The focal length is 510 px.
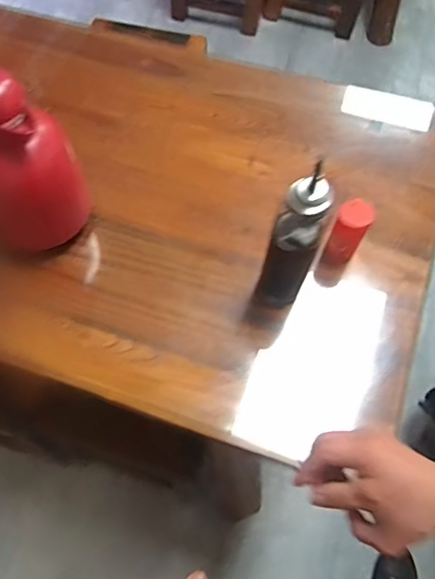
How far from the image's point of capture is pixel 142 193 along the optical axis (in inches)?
34.65

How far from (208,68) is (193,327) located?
54.2cm

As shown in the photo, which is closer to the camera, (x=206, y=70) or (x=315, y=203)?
(x=315, y=203)

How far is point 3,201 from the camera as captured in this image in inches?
28.02

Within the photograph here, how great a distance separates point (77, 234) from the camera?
0.81 m

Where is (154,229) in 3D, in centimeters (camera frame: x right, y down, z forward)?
(-10.4, -9.7, 84.4)

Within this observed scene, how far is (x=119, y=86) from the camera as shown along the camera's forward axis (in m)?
0.97

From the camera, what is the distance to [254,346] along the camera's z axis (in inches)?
30.43

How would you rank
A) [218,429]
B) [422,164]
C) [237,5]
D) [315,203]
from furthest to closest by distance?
[237,5] → [422,164] → [218,429] → [315,203]

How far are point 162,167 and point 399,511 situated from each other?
27.05 inches

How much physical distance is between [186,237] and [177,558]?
85.0 centimetres

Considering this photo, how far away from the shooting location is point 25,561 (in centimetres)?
129.7

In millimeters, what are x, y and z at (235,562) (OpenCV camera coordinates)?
(48, 697, 1248)

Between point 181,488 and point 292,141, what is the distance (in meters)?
0.83

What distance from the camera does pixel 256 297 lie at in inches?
29.79

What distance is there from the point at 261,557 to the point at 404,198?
0.94m

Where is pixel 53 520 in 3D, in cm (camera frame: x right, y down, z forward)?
(-45.4, 64.3, 132.8)

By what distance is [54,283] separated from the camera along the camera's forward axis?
783 mm

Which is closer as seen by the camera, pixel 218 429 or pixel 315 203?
pixel 315 203

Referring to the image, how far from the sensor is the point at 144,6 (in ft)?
7.92

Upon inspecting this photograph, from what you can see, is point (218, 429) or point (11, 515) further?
point (11, 515)

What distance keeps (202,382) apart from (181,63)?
642 mm

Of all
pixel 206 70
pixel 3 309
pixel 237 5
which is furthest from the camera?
pixel 237 5
